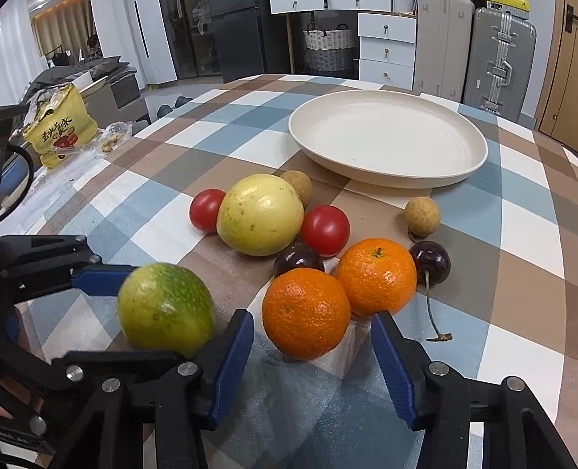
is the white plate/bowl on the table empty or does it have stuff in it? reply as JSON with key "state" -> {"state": "empty"}
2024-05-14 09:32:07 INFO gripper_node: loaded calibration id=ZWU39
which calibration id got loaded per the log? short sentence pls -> The loaded calibration id is ZWU39.
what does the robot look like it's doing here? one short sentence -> It appears to be picking up a round orange fruit from a group of fruit on the table.
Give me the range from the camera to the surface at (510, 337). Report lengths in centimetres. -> 11.6
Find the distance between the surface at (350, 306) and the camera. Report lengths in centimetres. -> 13.5
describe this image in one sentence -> A wrist-camera view of dark gripper fingers around a round orange fruit, with other fruit and a white dish on a striped table.
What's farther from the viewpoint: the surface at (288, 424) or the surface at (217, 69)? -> surface at (217, 69)
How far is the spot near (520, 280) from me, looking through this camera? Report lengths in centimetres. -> 14.0
